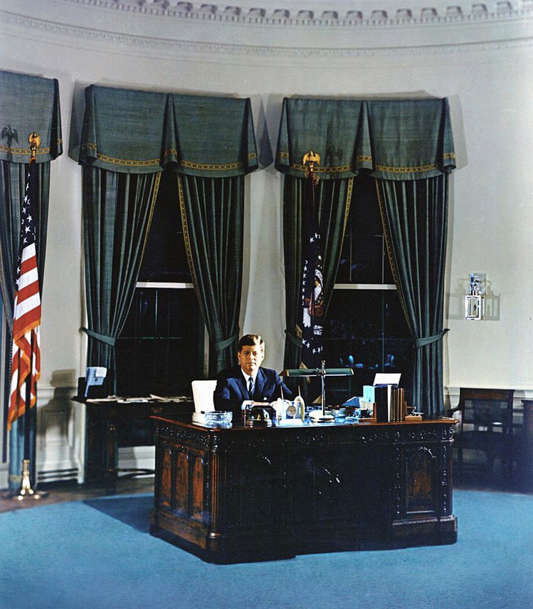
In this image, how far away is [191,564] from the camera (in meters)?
4.69

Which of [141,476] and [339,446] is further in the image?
[141,476]

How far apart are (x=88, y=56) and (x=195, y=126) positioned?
1199mm

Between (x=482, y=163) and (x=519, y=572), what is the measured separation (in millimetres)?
4399

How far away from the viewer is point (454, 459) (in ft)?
25.0

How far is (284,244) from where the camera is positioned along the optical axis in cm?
781

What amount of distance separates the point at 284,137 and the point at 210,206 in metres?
1.05

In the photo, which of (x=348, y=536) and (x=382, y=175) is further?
(x=382, y=175)

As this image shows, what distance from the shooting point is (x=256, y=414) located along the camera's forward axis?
5176 mm

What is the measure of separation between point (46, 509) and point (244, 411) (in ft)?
6.76

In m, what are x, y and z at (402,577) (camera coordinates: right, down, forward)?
(0.82, 1.65, 4.52)

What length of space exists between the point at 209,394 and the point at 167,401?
0.79m

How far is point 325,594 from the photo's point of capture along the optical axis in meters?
4.27

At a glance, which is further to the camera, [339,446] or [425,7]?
[425,7]

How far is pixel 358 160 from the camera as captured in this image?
25.3 ft

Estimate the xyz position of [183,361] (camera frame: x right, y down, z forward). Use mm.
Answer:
(-866, 597, 7785)

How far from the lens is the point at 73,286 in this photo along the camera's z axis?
730cm

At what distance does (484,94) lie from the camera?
763 centimetres

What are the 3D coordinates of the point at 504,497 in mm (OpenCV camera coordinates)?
(2089, 1691, 6559)

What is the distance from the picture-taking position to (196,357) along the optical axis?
25.7ft

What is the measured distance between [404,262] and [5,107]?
13.6 feet
